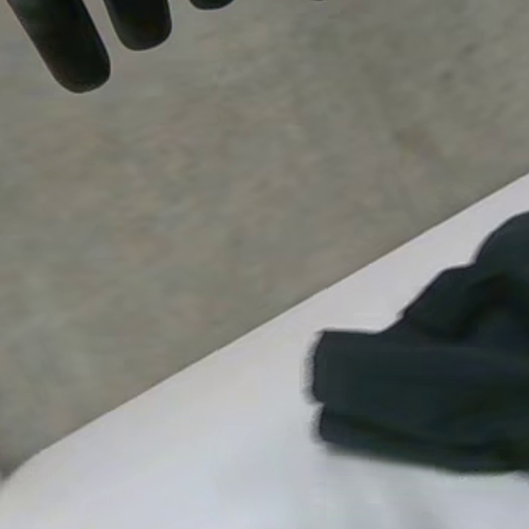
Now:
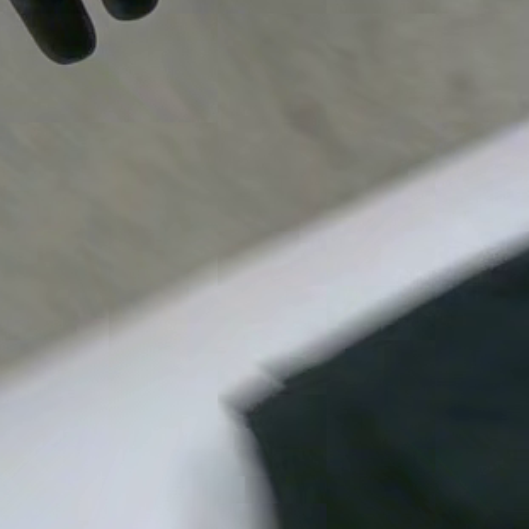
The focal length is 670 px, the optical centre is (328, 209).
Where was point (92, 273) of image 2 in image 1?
[234, 286]
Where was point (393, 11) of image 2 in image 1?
[488, 34]
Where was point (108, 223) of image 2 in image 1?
[245, 243]
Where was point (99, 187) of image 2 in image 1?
[237, 212]
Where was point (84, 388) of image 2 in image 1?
[242, 388]
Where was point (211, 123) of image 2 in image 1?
[330, 149]
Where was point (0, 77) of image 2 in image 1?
[151, 124]
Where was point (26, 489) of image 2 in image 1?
[213, 473]
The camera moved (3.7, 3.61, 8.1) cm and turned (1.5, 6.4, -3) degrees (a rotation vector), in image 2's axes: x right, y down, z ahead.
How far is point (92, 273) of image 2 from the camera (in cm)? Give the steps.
Match in image 1: (234, 286)
Lens distortion: small
Without the rotation = (234, 286) rotated by (-1.5, -6.4, 3) degrees = (151, 299)
Disparity in x = 151 - 92 = 59 px
Pixels from centre = 151 - 328 = -177 px
Depth = (focal length · move right - pixels from centre · move ahead) / disparity = (670 · 3.7 - (-177) · 8.1) / 59 = (2479 - (-1433.7)) / 59 = 3912.7 / 59 = 66.3 cm
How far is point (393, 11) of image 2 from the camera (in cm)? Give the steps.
Match in image 1: (488, 34)
Lens distortion: small
Without the rotation = (488, 34) rotated by (-1.5, -6.4, 3) degrees = (418, 62)
Disparity in y = 62 - 11 = 51 px
Pixels from centre = 62 - 209 = -147 px
Depth = (focal length · move down - pixels from centre · move ahead) / disparity = (670 · 3.61 - (-147) · 8.1) / 51 = (2418.7 - (-1190.7)) / 51 = 3609.4 / 51 = 70.8 cm
